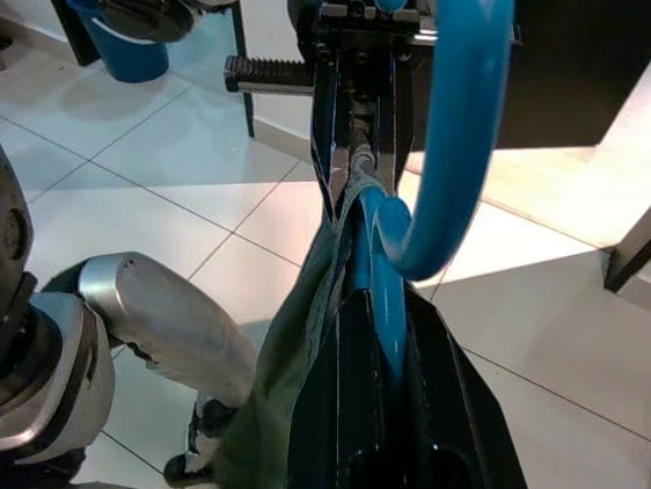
* **the point at column 373, row 369 or the point at column 138, row 345 farther away:** the point at column 138, row 345
* **the point at column 620, row 451 or the point at column 141, row 278 in front:** the point at column 141, row 278
* **the point at column 638, row 226 camera depth:** 39.1 inches
* **camera depth of the point at column 121, row 4:** 11.8 inches
* **depth reading for the point at column 361, row 145:** 6.2 inches
* **straight-line distance the point at column 141, row 278 to the point at column 620, row 451:** 37.7 inches
